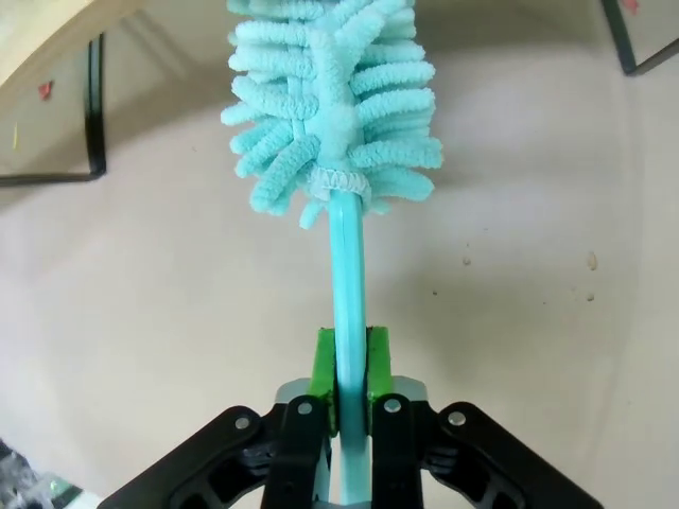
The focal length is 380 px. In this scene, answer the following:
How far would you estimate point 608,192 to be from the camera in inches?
7.16

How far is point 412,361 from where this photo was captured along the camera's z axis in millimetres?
235

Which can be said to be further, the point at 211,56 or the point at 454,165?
the point at 211,56

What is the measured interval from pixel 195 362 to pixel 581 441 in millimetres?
298

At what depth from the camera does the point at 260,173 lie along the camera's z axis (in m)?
0.124

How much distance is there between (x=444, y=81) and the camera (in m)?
0.197

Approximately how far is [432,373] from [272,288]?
11.8cm

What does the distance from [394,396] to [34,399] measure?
56.7cm

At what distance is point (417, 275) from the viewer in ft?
0.734

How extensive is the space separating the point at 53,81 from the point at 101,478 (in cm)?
48.7

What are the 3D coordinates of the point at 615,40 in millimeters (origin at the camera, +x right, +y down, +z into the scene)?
(167, -133, 159)

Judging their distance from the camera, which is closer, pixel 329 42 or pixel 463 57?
pixel 329 42

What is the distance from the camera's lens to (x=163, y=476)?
83 millimetres

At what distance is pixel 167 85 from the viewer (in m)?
0.245

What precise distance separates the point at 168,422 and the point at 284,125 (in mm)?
310

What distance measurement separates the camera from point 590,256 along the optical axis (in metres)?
0.192

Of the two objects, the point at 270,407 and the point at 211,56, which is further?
the point at 270,407

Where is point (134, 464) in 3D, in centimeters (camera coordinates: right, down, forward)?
(-23.2, 23.0, 34.8)

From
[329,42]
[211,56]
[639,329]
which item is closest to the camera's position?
[329,42]

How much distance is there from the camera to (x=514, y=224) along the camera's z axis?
0.663 ft

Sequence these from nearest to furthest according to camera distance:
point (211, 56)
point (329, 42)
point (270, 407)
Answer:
1. point (329, 42)
2. point (211, 56)
3. point (270, 407)

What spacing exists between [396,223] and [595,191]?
0.122 m

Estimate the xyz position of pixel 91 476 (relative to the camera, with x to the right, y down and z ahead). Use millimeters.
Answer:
(-344, 299, 394)
